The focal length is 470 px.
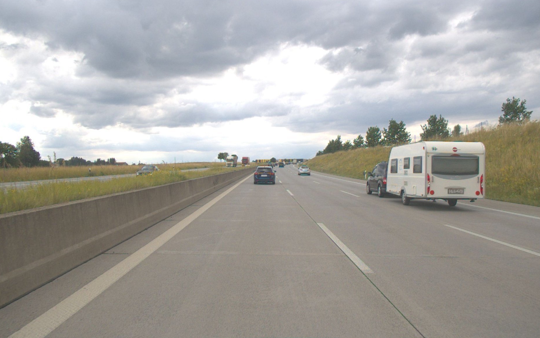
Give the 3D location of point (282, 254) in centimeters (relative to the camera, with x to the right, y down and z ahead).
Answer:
(21, 142, 828)

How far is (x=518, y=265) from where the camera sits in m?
7.50

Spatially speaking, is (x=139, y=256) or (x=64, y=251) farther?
(x=139, y=256)

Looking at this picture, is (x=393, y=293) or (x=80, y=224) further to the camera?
(x=80, y=224)

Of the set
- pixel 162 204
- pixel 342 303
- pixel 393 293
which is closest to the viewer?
pixel 342 303

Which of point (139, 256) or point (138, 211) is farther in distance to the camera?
point (138, 211)

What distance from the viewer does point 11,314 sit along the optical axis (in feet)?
16.1

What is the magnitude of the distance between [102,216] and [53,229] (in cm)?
198

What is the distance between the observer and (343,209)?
17.1 metres

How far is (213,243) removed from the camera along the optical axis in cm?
928

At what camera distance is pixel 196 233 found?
35.2 feet

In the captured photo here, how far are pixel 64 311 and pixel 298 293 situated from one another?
2608mm

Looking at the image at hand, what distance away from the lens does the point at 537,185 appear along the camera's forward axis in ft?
88.5

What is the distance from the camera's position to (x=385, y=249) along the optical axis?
29.2ft

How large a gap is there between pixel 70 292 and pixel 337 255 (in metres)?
4.38

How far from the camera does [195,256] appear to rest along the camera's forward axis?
7.99m

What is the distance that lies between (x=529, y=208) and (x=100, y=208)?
16.4 metres

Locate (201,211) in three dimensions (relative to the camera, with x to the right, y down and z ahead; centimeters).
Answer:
(-228, 135, 1573)

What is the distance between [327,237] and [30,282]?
625 cm

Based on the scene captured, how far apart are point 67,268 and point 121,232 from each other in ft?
8.71

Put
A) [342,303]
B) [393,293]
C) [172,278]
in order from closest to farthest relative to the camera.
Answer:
[342,303] → [393,293] → [172,278]

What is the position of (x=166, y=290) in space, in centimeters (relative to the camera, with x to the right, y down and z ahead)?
(-127, 142, 579)

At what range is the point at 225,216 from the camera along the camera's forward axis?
14.3 m
